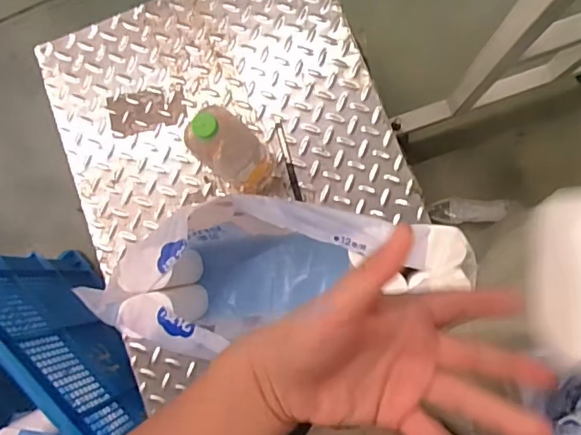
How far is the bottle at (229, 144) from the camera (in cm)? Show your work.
Edge pixels: (193, 115), (267, 186)
Real size ≈ 13.7 cm
Apparent size = √((267 − 193)² + (186 − 115)²) = 103 px
Focal length ≈ 530 px
Depth = focal length × real size / apparent size = 530 × 13.7 / 103 = 70.5 cm
